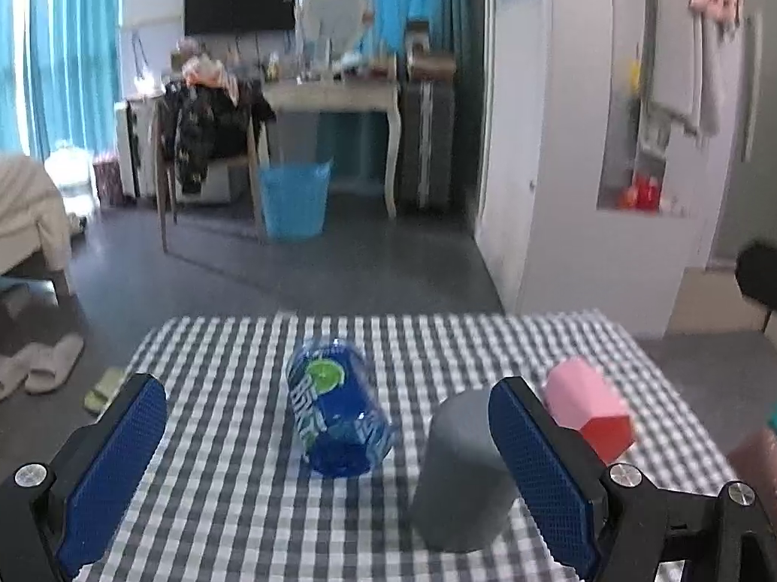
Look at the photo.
Set the gripper width for the blue basket seen at 291,191: how wide is it?
about 0.291 m

Order the blue bottle seen at 345,435 and the blue basket seen at 291,191 by distance to the camera: which is closest?
the blue bottle

